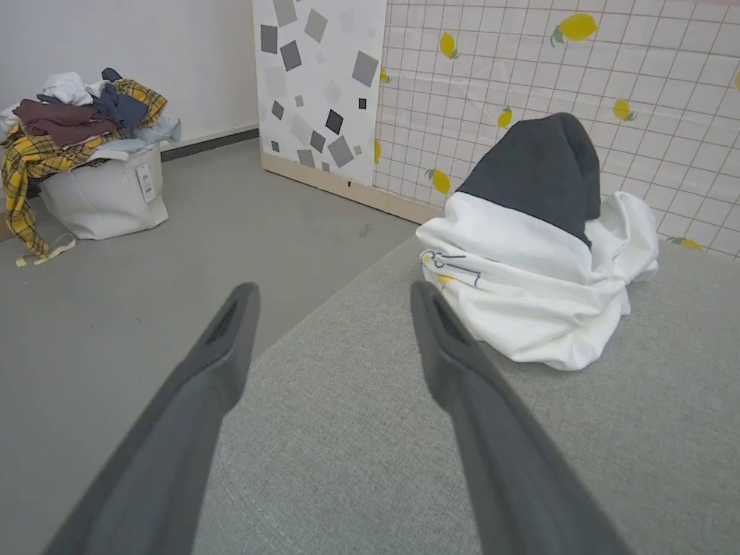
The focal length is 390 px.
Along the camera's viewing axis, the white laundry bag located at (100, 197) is 113.1 cm out.
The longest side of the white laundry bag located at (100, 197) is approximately 33.8 cm.
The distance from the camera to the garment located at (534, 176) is 31.1 cm.
